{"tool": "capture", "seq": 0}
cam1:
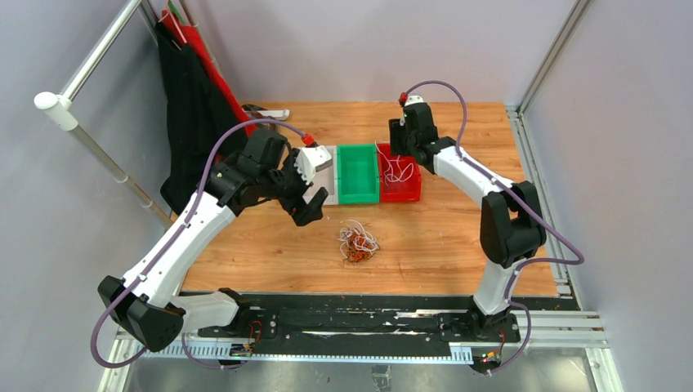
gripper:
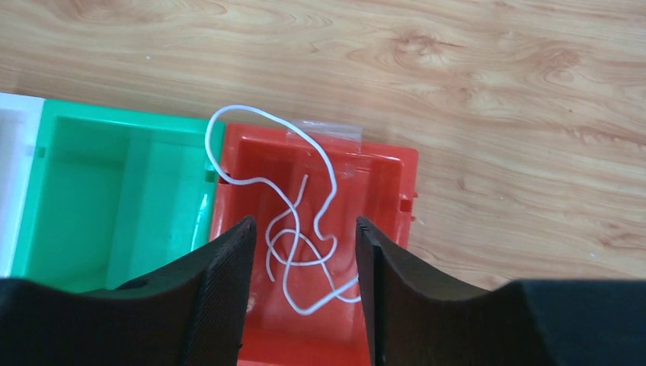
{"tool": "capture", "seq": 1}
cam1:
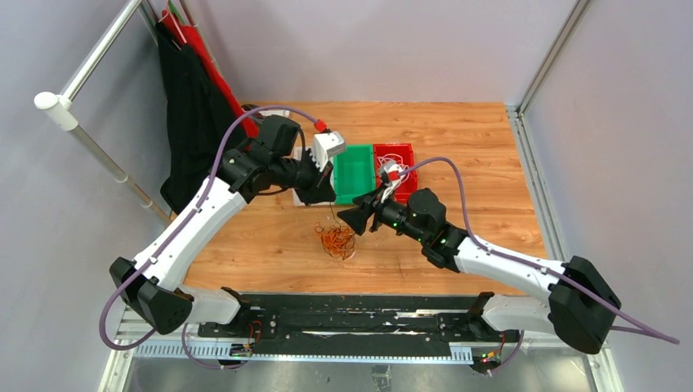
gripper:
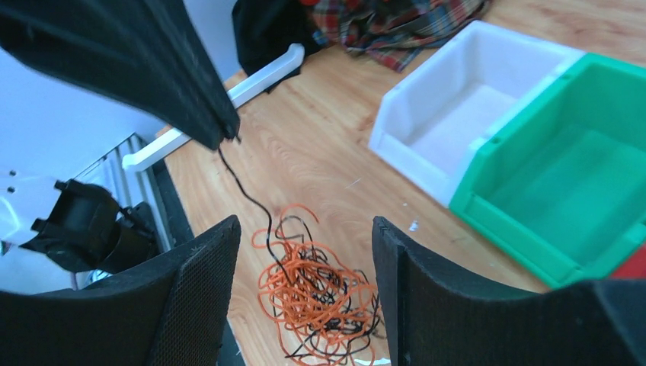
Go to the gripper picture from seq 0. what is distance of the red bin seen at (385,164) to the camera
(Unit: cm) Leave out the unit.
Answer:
20.9
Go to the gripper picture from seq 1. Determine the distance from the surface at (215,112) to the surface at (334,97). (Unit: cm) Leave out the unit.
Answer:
40.7
